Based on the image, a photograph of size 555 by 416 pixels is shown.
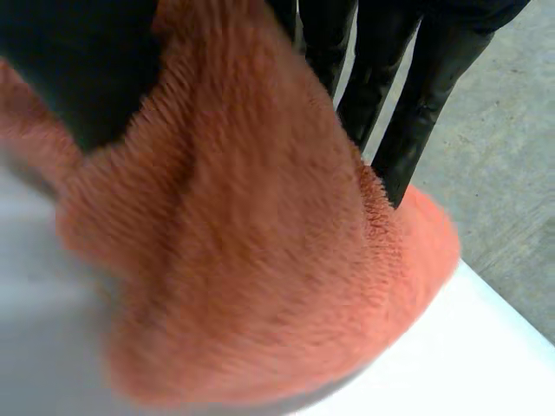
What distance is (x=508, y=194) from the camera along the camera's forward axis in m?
0.499

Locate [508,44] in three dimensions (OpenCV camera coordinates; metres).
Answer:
(0.365, -0.251, 0.528)

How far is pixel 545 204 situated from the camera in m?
0.468

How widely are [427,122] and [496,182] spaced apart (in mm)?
498

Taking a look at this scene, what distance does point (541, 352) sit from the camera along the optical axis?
0.359 metres

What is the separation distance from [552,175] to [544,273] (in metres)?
0.136

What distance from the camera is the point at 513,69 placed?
1.698 ft

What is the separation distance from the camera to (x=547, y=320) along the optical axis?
1.471ft

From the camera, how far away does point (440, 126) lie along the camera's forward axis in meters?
0.578

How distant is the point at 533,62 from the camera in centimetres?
50.2

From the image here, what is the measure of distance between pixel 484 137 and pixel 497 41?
0.157 m

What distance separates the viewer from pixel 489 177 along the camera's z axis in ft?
1.703

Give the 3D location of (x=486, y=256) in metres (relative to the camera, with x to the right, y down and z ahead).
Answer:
(0.317, 0.076, 0.508)

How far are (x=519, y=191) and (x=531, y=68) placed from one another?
0.186 m

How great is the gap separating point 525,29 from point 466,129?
0.164 metres

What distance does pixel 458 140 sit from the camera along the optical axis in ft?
1.829

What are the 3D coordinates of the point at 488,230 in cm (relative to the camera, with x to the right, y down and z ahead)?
(32.2, 3.9, 51.0)

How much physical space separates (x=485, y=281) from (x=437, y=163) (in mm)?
201
